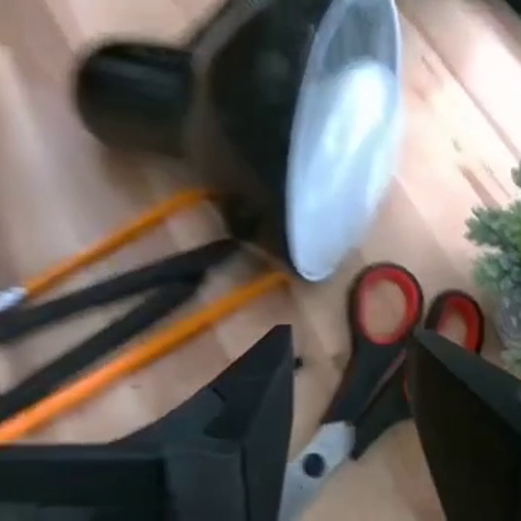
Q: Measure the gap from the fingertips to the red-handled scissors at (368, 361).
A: 11.4 cm.
